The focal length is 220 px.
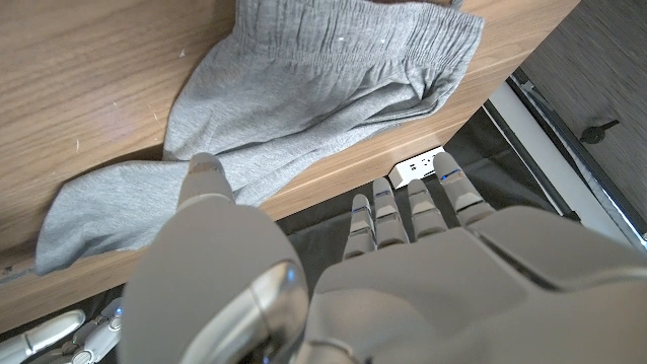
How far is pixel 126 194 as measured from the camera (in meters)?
0.242

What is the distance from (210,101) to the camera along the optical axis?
0.186m

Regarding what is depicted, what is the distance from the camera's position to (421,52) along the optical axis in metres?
0.216

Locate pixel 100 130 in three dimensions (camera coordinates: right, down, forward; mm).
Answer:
(-191, -40, 195)

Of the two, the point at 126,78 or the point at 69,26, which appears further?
the point at 126,78

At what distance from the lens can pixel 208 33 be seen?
16.5cm

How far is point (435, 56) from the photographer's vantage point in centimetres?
21.5

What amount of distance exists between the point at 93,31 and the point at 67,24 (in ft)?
0.035

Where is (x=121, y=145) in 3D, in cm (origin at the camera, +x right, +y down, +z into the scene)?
(-19.3, -3.2, 21.7)

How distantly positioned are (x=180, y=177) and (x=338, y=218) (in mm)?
449

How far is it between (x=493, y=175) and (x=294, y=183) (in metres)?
0.544

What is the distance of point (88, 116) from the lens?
7.13 inches

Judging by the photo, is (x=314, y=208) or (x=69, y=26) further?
(x=314, y=208)

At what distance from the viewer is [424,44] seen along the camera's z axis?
0.212 metres

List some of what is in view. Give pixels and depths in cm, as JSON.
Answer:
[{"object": "shorts", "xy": [293, 91], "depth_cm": 18.3}]

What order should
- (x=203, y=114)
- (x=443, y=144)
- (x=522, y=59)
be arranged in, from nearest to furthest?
(x=203, y=114) → (x=522, y=59) → (x=443, y=144)

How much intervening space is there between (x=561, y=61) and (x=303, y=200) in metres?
1.387

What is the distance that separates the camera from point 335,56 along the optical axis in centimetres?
17.2
